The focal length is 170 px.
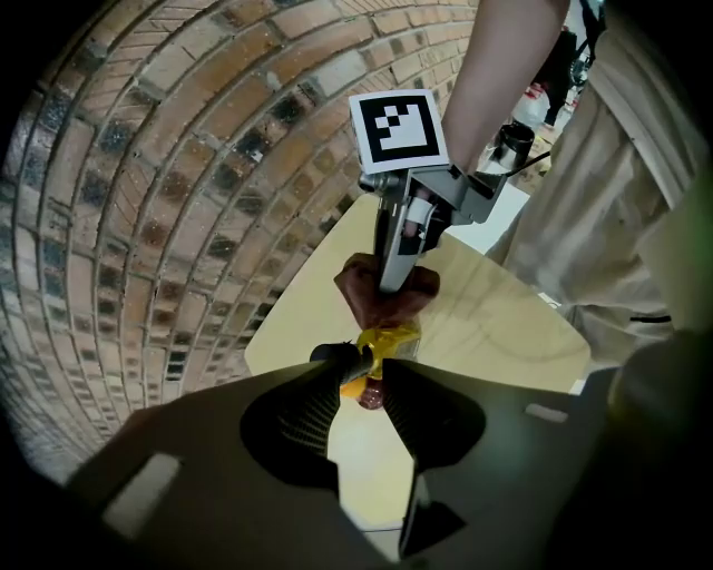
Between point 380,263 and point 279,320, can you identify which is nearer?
point 380,263

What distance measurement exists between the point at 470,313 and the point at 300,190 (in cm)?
39.1

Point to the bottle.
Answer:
[388, 335]

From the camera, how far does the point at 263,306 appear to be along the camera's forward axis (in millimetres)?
420

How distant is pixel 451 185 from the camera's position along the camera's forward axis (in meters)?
0.113

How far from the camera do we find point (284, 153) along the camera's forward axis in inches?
9.30

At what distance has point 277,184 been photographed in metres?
0.266

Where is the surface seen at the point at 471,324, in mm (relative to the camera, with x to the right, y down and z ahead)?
(190, 77, 249)

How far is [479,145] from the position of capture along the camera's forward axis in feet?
0.421

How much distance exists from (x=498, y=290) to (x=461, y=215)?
0.187m

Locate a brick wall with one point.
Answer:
(168,167)

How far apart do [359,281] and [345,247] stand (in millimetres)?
225

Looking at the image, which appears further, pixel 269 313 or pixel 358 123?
pixel 269 313

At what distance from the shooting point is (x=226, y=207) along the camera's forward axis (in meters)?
0.227

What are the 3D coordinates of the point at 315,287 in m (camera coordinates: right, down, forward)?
(-0.104, 0.020, 0.397)

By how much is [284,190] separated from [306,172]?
2.27 inches

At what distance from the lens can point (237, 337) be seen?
41.3 centimetres

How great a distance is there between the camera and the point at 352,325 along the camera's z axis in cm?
33.5

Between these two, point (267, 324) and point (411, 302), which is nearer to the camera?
point (411, 302)
